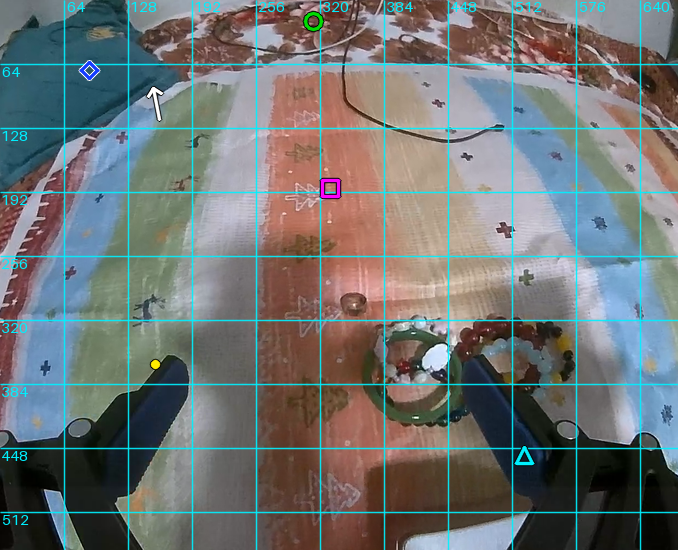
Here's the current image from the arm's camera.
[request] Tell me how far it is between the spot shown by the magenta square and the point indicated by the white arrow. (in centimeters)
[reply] 42.7
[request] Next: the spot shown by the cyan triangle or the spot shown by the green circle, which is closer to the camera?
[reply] spot shown by the cyan triangle
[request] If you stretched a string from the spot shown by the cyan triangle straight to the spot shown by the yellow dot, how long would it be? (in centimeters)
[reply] 26.0
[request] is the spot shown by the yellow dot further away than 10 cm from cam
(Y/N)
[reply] Y
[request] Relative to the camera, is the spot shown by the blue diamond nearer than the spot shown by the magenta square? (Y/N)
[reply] N
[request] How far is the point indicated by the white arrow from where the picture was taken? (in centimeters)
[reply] 46.6
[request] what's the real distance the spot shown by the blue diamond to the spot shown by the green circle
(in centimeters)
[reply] 47.7
